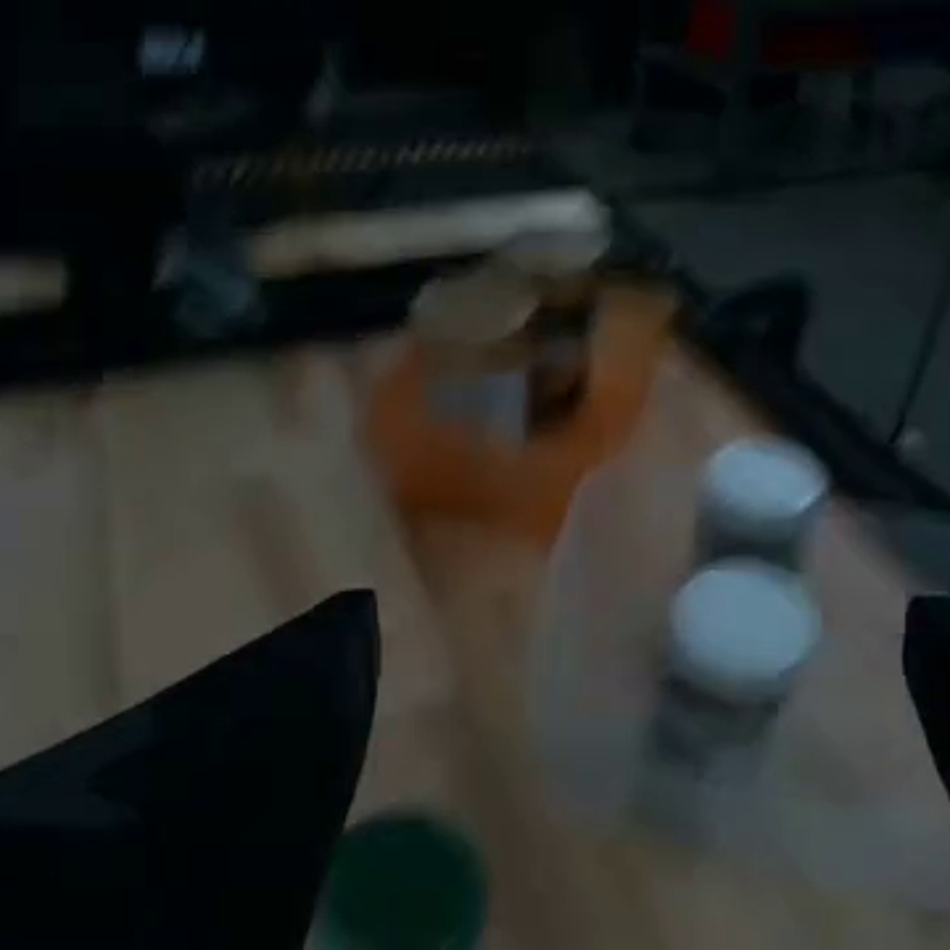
With respect to the white-lidded jar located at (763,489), the fingertips show up on the left side of the frame.
To be horizontally centred in the photo, the lid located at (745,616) would need to move left.
